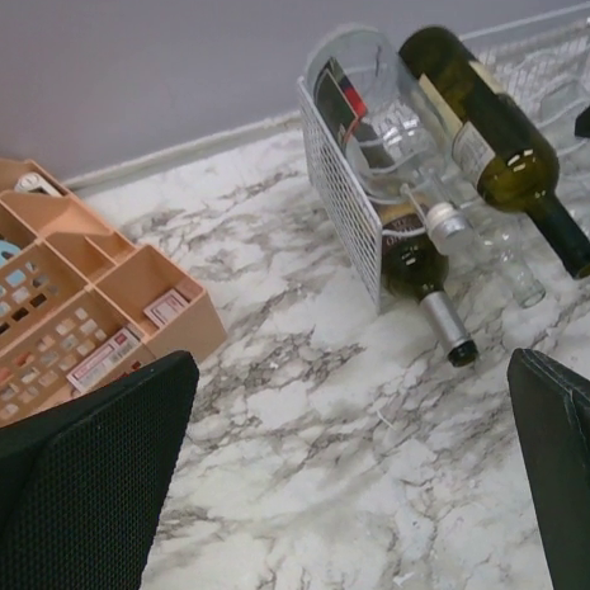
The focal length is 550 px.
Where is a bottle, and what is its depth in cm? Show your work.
Position in the image: (501, 151)
Opposite edges: (470, 179), (534, 128)
Span in the image = sqrt((534 - 470)**2 + (179 - 128)**2) = 82 px
True span ~ 7.0 cm
Distance = focal length * true span / span in the image = 550 * 7.0 / 82 = 47.0 cm
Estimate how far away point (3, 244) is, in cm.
54.0
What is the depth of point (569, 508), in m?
0.11
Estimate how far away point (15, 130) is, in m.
0.59
